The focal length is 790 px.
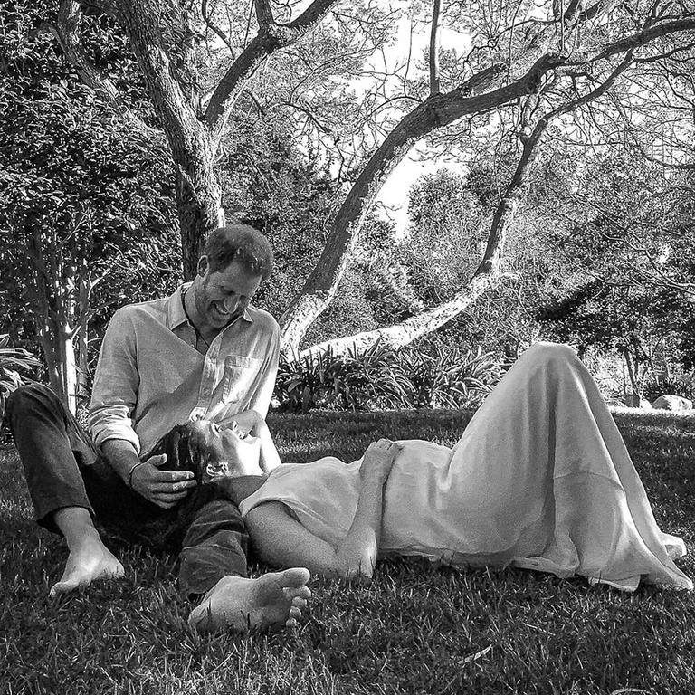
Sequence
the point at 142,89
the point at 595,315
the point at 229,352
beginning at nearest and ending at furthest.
the point at 229,352
the point at 142,89
the point at 595,315

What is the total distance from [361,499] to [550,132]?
42.6ft

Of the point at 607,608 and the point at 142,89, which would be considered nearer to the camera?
the point at 607,608

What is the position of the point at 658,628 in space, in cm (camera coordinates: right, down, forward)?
(90, 81, 227)

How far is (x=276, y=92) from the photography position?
13680mm

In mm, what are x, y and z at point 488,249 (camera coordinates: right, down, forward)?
(2674, -1866, 14953)

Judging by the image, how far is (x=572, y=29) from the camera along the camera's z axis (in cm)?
986

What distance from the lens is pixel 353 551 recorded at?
266 cm

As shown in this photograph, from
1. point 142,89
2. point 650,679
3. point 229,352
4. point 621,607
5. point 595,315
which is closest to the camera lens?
point 650,679

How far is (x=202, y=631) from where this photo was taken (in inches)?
87.2

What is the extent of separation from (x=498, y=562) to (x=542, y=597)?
0.29 metres

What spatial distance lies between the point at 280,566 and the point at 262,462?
24.2 inches

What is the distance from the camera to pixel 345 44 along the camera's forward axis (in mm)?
12438

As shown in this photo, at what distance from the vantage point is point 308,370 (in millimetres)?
10234

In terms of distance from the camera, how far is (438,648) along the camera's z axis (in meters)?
2.15

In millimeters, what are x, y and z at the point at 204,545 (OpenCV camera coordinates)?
(-470, 648, 2580)

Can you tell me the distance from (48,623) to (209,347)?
4.41 feet

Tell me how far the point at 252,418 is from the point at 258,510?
610mm

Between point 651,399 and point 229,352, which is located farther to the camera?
point 651,399

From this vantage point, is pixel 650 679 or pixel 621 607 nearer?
pixel 650 679

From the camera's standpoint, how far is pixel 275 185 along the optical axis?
55.4ft

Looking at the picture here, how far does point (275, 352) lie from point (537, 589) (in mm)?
1544

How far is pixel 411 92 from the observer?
42.2ft
